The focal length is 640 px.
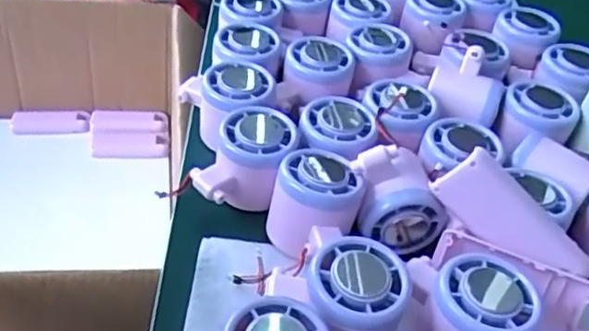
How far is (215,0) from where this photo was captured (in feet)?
2.231

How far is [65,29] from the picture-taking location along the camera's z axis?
2.630 feet

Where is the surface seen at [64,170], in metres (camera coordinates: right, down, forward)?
(-0.317, 0.007, 0.856)

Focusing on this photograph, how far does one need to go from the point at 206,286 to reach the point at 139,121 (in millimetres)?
532

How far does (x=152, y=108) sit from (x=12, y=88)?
0.197 metres

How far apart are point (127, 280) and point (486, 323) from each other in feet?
0.933

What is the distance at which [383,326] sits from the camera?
333 millimetres

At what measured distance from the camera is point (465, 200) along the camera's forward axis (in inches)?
16.05

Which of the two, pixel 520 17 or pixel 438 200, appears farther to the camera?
pixel 520 17

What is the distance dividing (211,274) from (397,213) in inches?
4.90

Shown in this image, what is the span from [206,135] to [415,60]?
0.657 ft

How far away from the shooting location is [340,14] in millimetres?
578

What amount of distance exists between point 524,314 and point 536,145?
0.521 ft

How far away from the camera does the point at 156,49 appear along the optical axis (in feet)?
2.863

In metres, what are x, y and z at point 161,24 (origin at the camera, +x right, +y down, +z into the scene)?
(-0.178, -0.189, 0.840)

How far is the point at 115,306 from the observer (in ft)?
1.646

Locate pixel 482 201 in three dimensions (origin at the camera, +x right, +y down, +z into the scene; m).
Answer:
(0.115, 0.022, 0.404)

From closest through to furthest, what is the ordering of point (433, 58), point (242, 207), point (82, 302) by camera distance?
point (242, 207), point (82, 302), point (433, 58)

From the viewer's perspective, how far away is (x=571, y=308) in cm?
39.9

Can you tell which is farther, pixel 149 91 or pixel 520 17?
pixel 149 91

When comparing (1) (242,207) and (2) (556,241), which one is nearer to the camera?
(2) (556,241)

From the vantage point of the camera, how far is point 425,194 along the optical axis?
0.411 meters

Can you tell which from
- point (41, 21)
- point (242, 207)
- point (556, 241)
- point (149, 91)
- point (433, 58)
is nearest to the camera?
point (556, 241)
